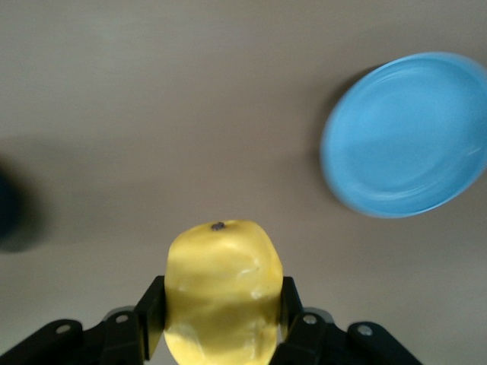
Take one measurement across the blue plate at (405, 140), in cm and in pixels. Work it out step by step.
Physical span ≈ 19.8 cm
Opposite edges: (403, 58), (403, 216)
Span in pixels = 216 - 58 = 158 px
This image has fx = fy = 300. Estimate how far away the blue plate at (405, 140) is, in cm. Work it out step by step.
Depth = focal length × physical span / span in pixels = 300 × 19.8 / 158 = 37.6 cm
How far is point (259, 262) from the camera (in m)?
0.141
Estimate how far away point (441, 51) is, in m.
0.327
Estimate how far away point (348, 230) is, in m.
0.428
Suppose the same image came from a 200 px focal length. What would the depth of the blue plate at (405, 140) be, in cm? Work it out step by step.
Depth = focal length × physical span / span in pixels = 200 × 19.8 / 158 = 25.1 cm
